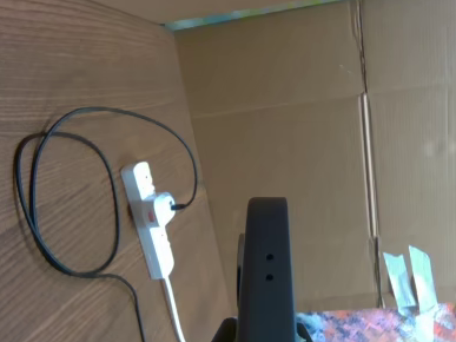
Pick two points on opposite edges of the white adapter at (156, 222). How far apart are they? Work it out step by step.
True size: about 20.3 cm
Opposite edges: (140, 162), (170, 270)
Apparent size = sqrt((170 - 140)^2 + (270 - 162)^2) = 112 px
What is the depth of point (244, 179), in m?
1.023
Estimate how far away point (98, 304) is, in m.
0.518
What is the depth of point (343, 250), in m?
1.061
